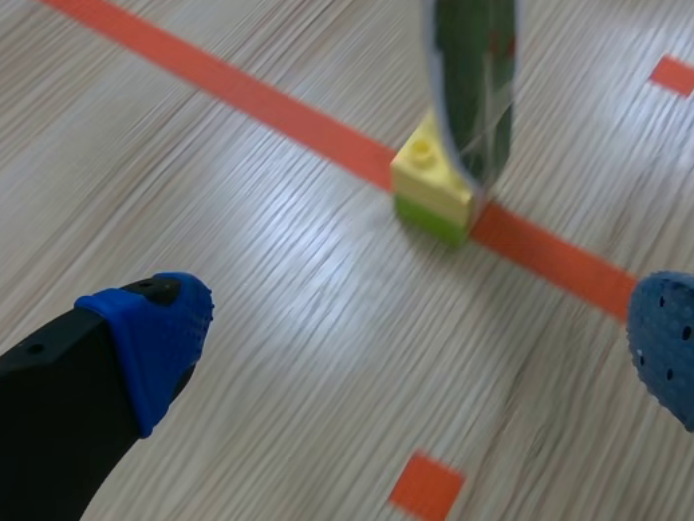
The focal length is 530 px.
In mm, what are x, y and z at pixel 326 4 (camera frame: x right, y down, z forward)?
(-11, -135, 281)

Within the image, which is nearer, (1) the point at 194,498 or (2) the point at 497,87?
(2) the point at 497,87

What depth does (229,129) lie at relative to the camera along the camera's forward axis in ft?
0.829

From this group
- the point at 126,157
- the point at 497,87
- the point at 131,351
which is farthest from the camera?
the point at 126,157

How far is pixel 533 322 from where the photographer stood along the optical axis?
0.196 metres

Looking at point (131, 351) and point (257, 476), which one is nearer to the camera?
point (131, 351)

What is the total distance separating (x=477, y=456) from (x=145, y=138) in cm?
20.4

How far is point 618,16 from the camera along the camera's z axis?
0.255m

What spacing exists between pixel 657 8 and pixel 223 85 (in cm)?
21.9

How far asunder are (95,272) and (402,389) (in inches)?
5.46

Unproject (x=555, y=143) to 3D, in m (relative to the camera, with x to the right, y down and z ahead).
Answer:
(0.092, -0.052, 0.228)

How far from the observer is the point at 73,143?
10.25 inches

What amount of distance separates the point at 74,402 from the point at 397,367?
5.22 inches

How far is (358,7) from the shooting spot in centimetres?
27.8

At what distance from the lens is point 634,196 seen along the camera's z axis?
0.700 feet

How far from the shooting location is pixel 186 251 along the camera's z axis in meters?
0.228

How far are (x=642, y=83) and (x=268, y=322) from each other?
0.201 m

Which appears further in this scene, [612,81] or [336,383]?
[612,81]

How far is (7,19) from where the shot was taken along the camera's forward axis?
0.303m

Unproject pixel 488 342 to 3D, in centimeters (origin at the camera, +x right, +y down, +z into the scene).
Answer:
(5.3, 3.1, 19.5)

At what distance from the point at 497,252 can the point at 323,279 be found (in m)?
0.071

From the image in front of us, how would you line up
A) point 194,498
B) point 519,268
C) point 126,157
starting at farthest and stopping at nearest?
1. point 126,157
2. point 519,268
3. point 194,498

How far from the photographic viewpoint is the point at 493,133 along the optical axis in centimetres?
17.1
